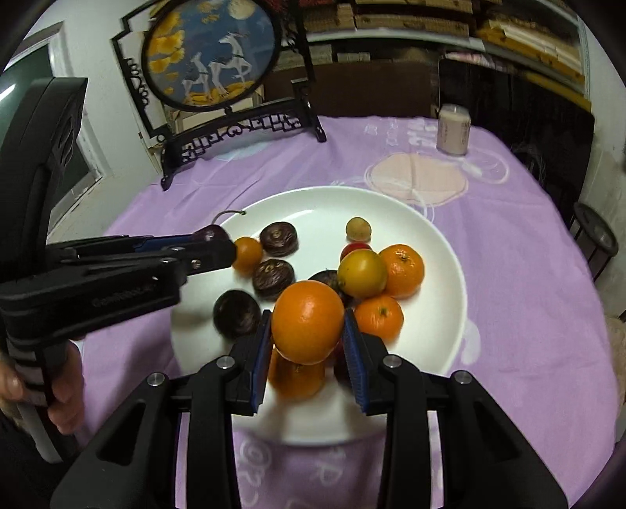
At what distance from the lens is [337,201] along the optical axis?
0.28 metres

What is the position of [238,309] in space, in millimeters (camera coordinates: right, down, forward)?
(-57, 42, 183)

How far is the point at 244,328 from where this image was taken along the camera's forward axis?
18.0 centimetres

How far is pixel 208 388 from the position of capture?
6.1 centimetres

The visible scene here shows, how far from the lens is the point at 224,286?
23.6 cm

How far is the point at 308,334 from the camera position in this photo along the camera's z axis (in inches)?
3.93

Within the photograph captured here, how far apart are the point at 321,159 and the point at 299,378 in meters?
0.38

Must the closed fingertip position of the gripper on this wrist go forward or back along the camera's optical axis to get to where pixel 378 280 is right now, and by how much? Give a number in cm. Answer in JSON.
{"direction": "forward", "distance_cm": 3.6}

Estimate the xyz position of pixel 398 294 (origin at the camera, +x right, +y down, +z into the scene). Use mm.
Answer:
(73, 31, 186)

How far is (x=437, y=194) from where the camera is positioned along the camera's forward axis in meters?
0.29

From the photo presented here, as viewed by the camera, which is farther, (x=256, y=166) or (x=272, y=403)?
(x=256, y=166)

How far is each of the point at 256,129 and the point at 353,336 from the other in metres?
0.55

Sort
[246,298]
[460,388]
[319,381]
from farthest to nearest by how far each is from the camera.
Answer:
1. [246,298]
2. [319,381]
3. [460,388]

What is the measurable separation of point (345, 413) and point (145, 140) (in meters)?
1.63

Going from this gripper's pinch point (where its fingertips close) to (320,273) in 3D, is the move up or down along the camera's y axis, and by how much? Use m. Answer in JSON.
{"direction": "up", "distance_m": 0.022}

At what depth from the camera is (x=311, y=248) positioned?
0.26 m

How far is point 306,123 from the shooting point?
1.707 ft

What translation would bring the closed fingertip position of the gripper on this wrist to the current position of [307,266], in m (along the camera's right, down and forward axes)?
(-0.003, -0.026, 0.111)

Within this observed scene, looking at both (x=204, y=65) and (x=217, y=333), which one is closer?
(x=217, y=333)

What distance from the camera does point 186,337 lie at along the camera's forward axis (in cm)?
17.9

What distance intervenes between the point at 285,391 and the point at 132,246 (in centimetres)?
14.0

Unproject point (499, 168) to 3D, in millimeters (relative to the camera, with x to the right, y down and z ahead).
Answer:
(345, -158, 317)

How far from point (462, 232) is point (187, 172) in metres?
0.57

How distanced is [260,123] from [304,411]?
559 millimetres

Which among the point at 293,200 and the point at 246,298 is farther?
the point at 293,200

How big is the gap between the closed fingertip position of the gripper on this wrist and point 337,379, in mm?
59

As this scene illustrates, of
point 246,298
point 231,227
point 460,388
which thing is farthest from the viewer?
point 231,227
